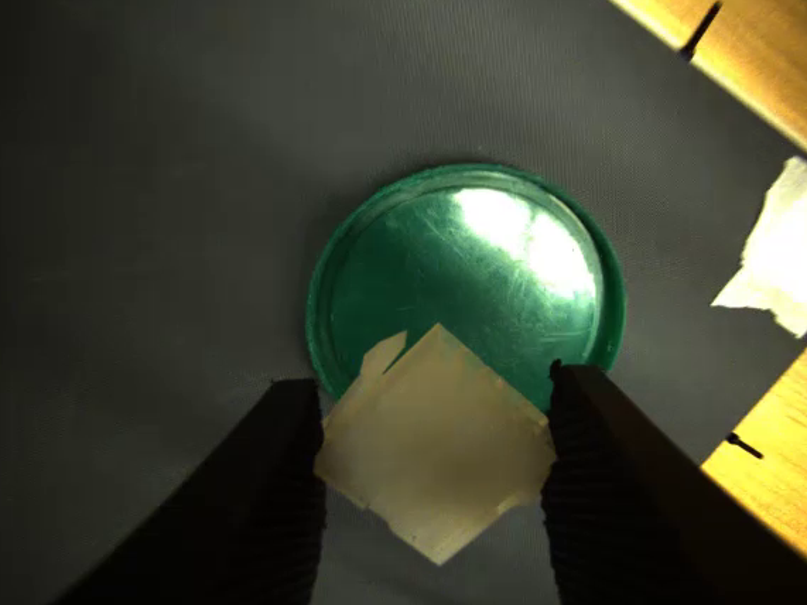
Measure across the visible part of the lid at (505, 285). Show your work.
Physical size ≈ 7.5 cm
Endpoints: (314, 275), (623, 292)
Apparent size = √((623 − 314)² + (292 − 275)²) = 309 px
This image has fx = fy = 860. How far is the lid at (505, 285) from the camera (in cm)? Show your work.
Depth = focal length × physical size ÷ apparent size = 860 × 7.5 ÷ 309 = 20.9 cm
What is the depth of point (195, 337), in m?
0.210
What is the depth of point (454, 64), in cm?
20.0
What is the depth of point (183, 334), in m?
0.210
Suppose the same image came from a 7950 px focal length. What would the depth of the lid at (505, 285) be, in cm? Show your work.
Depth = focal length × physical size ÷ apparent size = 7950 × 7.5 ÷ 309 = 193.0 cm
